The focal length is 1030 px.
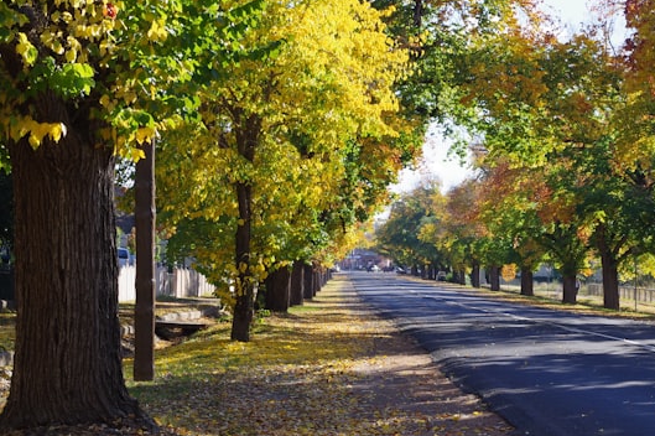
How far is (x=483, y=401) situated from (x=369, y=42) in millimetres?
8283

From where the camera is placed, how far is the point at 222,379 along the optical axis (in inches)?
611

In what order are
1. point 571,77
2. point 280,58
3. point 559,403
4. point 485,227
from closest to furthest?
point 559,403, point 280,58, point 571,77, point 485,227

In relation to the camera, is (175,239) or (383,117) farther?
(175,239)

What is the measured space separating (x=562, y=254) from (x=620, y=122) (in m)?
28.0

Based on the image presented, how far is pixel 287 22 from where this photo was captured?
57.1ft

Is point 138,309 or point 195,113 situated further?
point 138,309

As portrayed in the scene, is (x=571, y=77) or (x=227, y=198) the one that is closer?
(x=227, y=198)

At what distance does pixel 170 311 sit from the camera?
35.3 meters

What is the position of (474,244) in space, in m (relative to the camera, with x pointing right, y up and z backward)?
(10.59, -1.91, -73.78)

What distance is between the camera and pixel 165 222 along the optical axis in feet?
75.5

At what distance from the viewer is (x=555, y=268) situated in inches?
2446

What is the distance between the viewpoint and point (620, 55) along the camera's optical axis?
23.3m

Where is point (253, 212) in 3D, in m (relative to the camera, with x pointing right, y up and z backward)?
(-1.52, 0.11, -21.40)

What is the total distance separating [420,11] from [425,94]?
7.22 ft

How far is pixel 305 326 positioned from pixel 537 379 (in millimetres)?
14743

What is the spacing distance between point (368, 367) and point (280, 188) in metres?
4.10

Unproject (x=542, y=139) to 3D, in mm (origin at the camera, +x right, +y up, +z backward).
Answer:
(5571, 2034, -26545)

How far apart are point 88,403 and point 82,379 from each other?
8.2 inches

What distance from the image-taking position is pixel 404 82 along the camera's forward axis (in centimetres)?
2530

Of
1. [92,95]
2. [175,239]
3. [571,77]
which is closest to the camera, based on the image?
[92,95]

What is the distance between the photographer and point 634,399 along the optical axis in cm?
1268

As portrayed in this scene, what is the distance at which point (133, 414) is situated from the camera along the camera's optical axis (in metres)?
9.18
